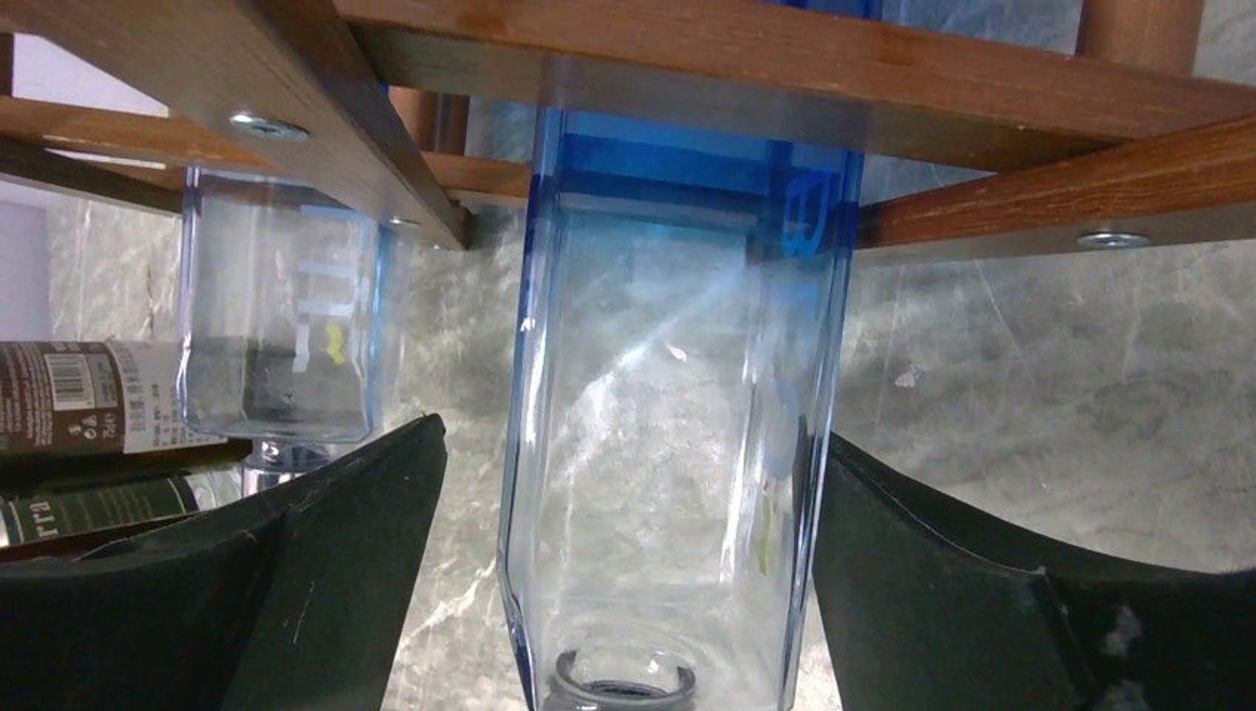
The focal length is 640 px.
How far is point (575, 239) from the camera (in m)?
0.117
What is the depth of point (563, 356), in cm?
11.9
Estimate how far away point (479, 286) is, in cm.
28.1
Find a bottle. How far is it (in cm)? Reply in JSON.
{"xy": [690, 240], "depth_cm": 11.9}
